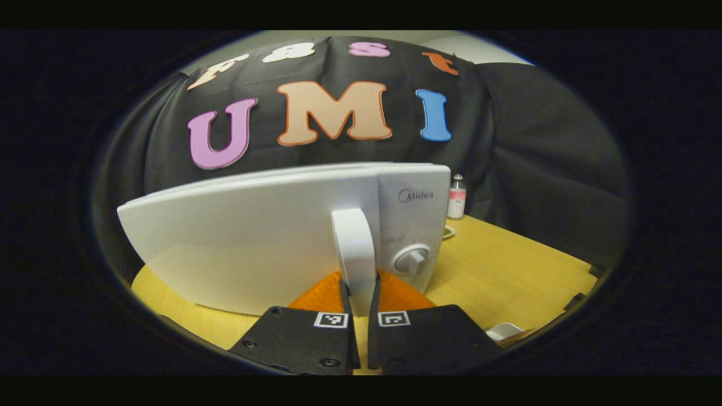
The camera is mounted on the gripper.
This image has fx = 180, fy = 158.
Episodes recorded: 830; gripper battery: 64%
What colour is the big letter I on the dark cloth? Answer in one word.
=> Blue
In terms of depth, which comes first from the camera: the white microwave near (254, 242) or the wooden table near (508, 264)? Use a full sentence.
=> Weighing the white microwave near (254, 242) against the wooden table near (508, 264) for camera distance, the nearer is the white microwave.
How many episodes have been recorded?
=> 830 episodes
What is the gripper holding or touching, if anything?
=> The microwave's door handle
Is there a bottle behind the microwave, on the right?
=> Yes, there is.
